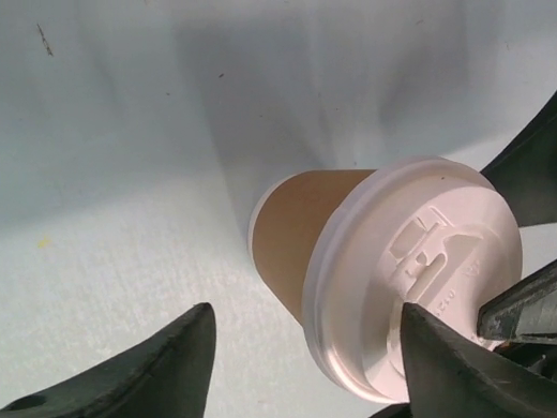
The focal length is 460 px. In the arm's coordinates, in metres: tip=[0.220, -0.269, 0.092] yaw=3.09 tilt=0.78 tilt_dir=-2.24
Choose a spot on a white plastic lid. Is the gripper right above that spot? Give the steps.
White plastic lid: pixel (418, 243)
Where the gripper would land: (307, 313)
Error right in the picture ~ 0.029 m
Error up in the picture ~ 0.024 m
Picture right, in the arm's axes = (cos(yaw), sin(yaw)) = (cos(3.09), sin(3.09)) = (-0.999, 0.052)
Picture up, in the arm's axes = (-sin(yaw), cos(yaw)) = (-0.052, -0.999)
Move = error right * picture right + error up * picture up = 0.029 * (-0.999, 0.052) + 0.024 * (-0.052, -0.999) = (-0.030, -0.022) m
Goal = tip + move = (0.220, -0.269) + (-0.030, -0.022) = (0.190, -0.291) m
Length of the move = sqrt((-0.030)**2 + (-0.022)**2) = 0.037 m
Lined up (within 0.02 m)? 0.037 >= 0.02, so no
